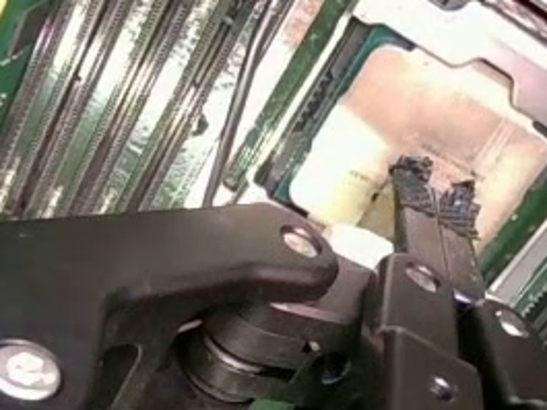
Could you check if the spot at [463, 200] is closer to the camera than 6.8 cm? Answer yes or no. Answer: No.
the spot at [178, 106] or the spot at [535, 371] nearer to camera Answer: spot at [535, 371]
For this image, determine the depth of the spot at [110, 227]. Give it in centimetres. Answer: 9.8
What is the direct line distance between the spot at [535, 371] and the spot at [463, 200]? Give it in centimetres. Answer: 5.1
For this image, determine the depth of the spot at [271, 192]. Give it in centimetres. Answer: 17.1
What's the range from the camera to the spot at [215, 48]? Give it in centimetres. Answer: 16.3
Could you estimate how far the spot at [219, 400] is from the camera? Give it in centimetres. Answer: 10.8
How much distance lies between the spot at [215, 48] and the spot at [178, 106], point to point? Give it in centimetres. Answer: 1.4
